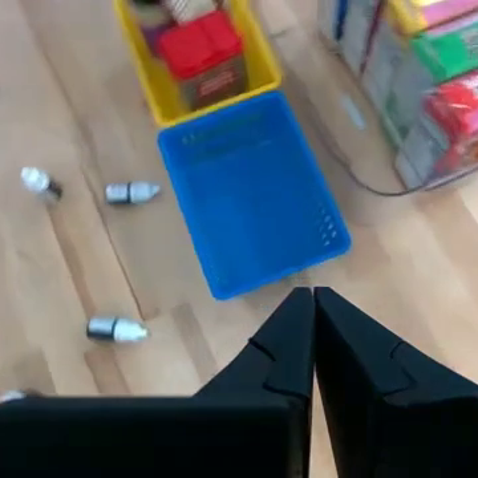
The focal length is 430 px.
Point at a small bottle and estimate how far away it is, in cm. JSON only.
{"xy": [114, 329], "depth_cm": 35.5}
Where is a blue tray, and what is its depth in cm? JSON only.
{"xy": [256, 201], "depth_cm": 40.0}
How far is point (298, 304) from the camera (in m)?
0.093
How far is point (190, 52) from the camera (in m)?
0.349
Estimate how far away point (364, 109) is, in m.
0.425
